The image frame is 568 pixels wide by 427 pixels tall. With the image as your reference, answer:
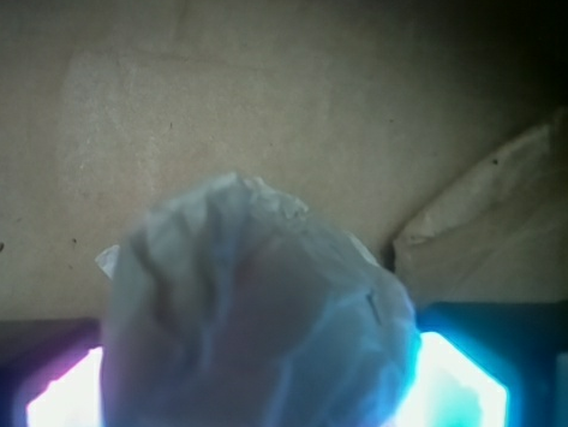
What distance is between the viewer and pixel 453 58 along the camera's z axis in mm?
92

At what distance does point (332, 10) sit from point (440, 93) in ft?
0.101

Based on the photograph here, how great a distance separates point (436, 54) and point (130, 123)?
7.0cm

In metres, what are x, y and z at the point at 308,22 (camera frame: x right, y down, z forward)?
(0.006, -0.042, 0.087)

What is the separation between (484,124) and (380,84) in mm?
26

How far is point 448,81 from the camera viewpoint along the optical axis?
9.2cm

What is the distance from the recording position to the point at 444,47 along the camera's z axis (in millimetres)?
92

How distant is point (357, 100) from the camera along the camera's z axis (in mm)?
89

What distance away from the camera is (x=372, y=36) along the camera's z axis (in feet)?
0.292

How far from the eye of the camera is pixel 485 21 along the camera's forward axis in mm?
94

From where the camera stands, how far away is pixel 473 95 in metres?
0.093

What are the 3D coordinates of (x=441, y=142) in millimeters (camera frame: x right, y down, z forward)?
(36, -16, 91)

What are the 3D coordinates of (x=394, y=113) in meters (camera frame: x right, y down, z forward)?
(0.025, -0.022, 0.090)

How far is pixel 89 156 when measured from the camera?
0.079 meters

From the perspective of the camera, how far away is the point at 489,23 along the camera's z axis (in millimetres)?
94

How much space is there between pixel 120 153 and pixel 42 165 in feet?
0.054
